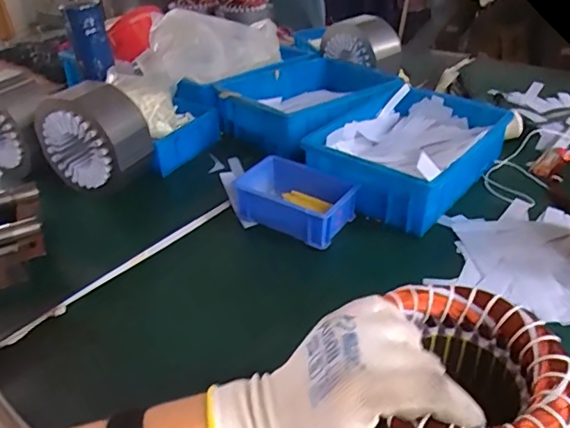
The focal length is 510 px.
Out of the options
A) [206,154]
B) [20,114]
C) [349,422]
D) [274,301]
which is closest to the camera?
[349,422]

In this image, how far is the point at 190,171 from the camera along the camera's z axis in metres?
0.833

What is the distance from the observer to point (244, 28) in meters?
0.894

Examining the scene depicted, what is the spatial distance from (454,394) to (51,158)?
2.178 ft

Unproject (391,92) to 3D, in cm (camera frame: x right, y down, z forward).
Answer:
(17.4, -19.9, 83.8)

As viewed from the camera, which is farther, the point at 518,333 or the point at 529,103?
the point at 529,103

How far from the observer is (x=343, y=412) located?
263 mm

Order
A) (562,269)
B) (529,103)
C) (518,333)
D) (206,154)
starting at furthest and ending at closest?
(529,103), (206,154), (562,269), (518,333)

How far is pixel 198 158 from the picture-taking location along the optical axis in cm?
84.7

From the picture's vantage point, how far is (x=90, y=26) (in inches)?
33.89

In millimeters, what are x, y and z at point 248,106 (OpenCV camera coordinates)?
(-59, -173, 821)

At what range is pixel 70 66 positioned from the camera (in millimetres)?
1028

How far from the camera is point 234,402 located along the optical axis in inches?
11.96

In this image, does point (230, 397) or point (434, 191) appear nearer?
point (230, 397)

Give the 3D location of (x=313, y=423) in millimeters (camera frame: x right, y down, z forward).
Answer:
(15, 111, 271)

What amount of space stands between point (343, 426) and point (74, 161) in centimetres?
59.7

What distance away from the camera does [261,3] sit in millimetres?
1359

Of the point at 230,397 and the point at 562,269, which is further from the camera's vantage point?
the point at 562,269

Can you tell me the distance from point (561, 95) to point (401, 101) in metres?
0.387

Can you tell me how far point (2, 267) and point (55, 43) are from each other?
91.6 centimetres

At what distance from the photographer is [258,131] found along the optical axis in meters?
0.839

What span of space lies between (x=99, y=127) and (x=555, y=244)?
0.603 meters

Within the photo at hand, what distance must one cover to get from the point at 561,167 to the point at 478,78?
1.270 feet
